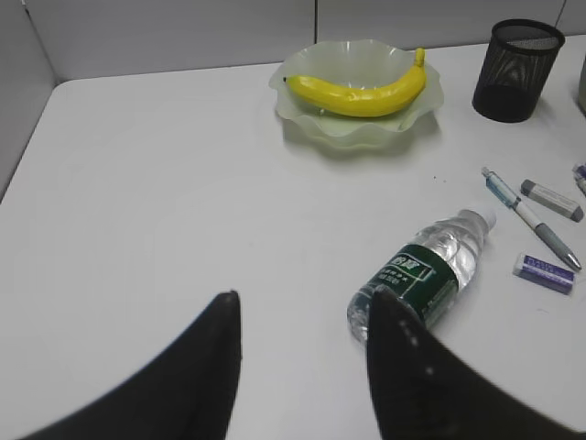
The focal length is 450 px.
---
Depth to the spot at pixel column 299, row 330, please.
About 38.2 cm.
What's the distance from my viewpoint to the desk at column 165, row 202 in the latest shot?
Looks like 49.3 cm.
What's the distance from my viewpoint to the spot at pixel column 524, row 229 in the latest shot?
Its depth is about 45.4 cm.
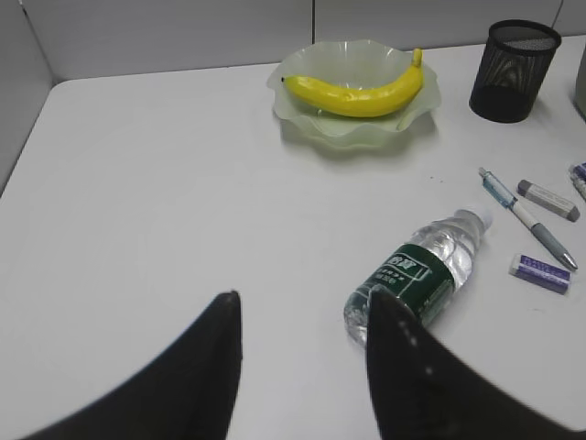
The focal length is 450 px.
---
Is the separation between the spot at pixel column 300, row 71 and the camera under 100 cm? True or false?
True.
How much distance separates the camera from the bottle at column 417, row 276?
It's 34.9 cm away.
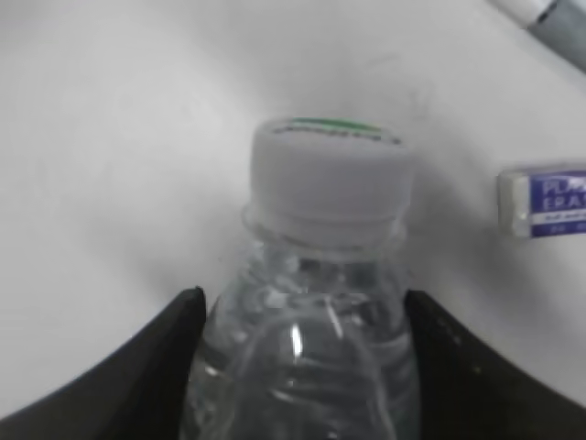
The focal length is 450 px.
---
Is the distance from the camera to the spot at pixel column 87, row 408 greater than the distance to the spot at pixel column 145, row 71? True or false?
False.
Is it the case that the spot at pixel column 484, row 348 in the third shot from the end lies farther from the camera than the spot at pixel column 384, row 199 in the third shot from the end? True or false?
False.
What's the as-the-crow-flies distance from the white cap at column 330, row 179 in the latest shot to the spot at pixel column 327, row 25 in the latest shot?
Approximately 5.0 cm.
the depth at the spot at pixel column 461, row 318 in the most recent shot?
I'd say 16.1 cm.
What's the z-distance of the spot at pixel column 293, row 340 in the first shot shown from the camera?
Somewhere near 37.5 cm.
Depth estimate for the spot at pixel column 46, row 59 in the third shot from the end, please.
It's 64.5 cm away.
